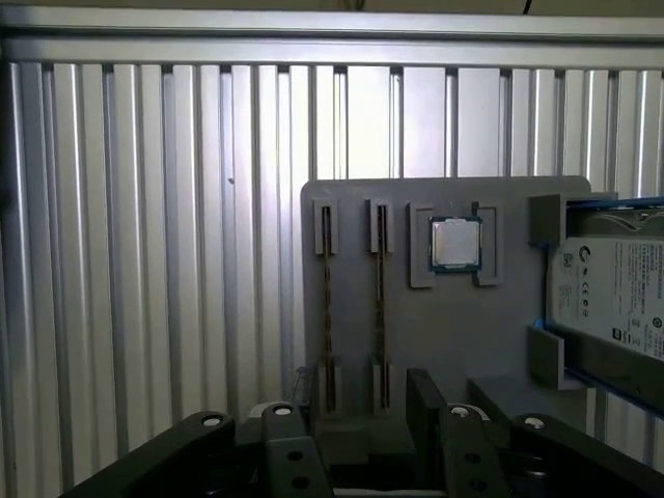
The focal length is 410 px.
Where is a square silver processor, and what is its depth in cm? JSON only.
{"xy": [454, 236], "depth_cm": 27.6}
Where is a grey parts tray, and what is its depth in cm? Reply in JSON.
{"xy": [458, 326], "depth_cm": 29.2}
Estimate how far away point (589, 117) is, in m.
0.294
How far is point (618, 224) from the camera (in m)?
0.221
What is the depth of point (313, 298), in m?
0.289
